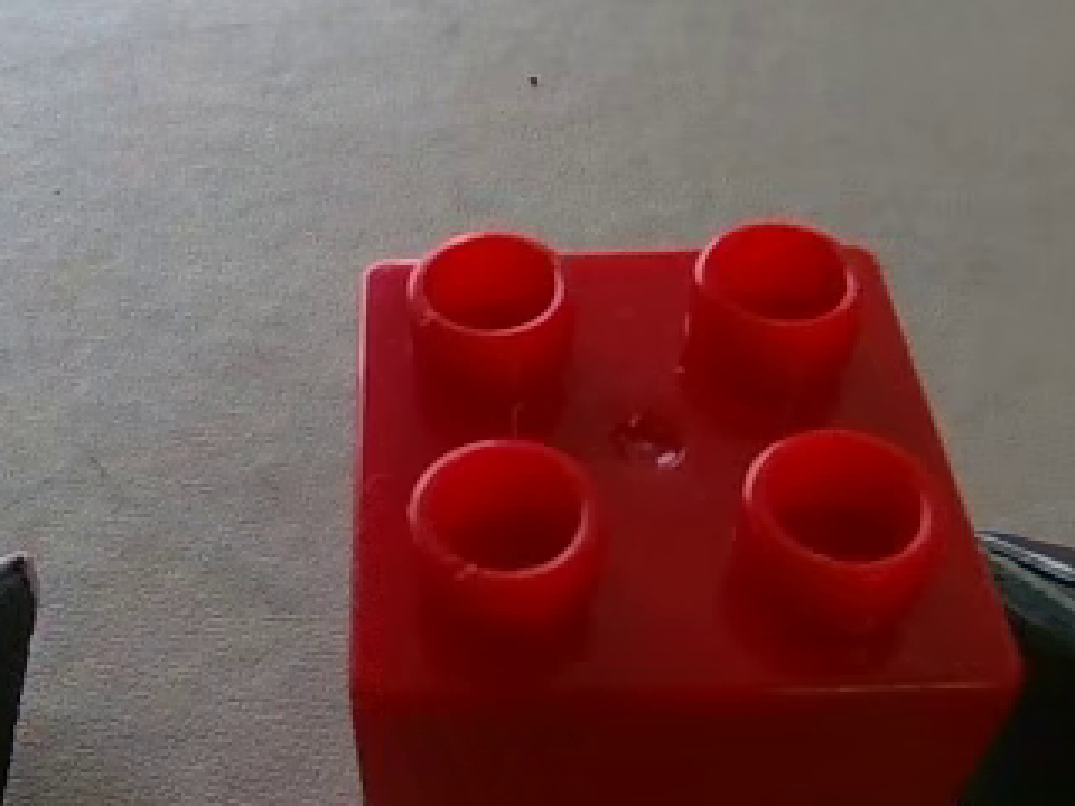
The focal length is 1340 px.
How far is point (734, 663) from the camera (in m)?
0.065
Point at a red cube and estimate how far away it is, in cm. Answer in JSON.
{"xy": [686, 663], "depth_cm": 6.5}
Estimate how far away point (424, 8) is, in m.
0.163
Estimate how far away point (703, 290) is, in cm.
7.6
